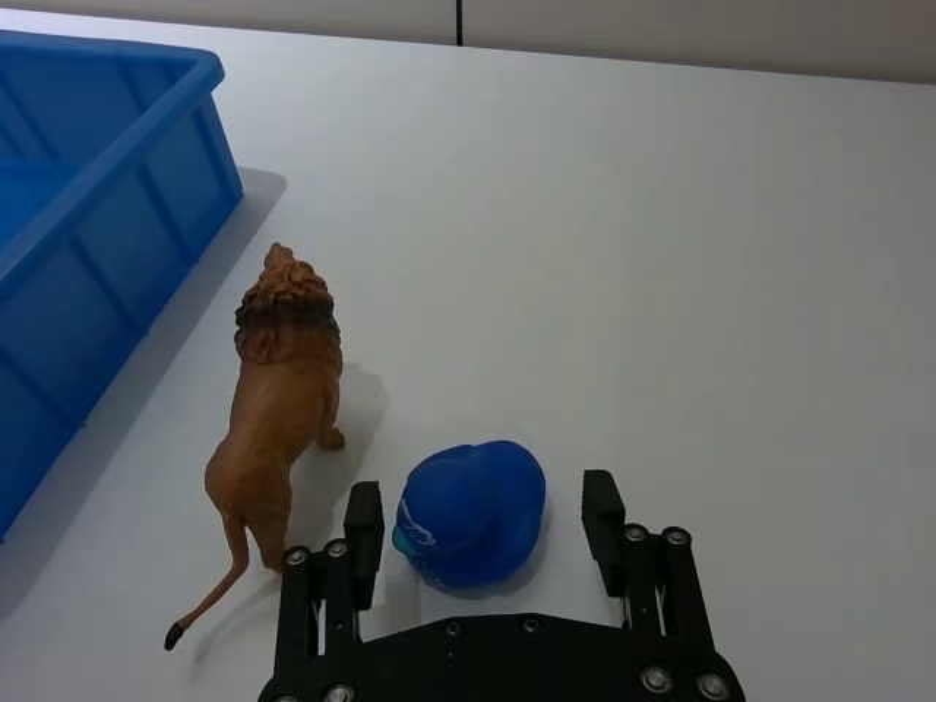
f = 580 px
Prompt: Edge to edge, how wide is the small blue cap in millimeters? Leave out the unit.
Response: 47

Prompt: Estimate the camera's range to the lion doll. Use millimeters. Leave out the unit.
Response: 175

